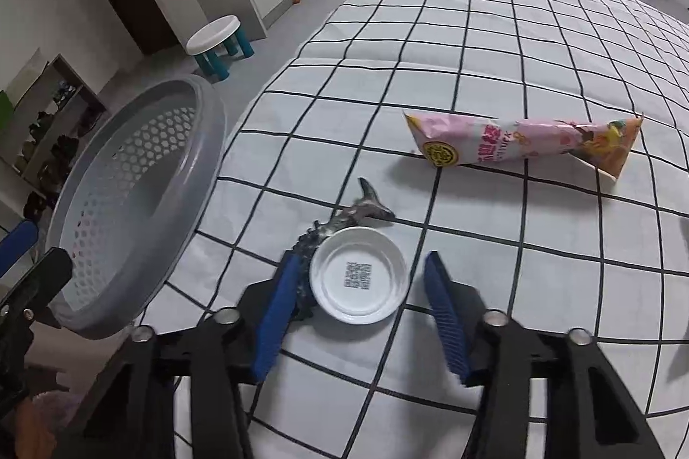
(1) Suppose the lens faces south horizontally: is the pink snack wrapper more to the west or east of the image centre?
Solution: West
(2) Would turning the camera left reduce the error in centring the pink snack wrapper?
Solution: No
